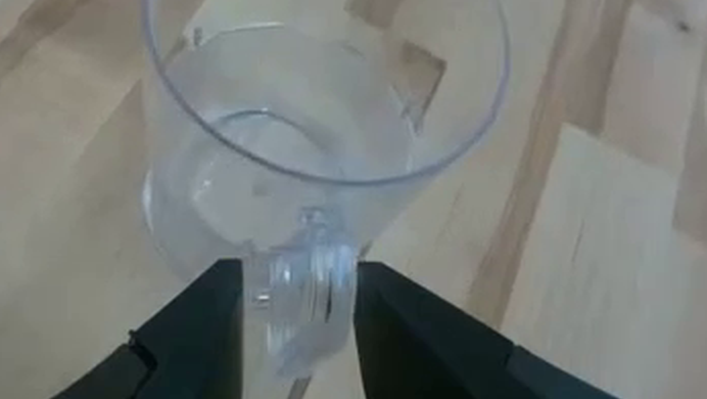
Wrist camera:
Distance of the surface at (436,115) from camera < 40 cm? Yes.
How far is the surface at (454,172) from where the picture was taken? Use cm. The surface at (454,172) sits about 22.1 cm away.
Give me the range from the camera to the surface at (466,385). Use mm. Depth: 69 mm.
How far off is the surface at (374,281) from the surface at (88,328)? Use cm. About 10.2 cm apart.
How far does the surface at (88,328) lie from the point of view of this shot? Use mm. Roughly 167 mm.
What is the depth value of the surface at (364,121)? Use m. Depth: 0.216 m.
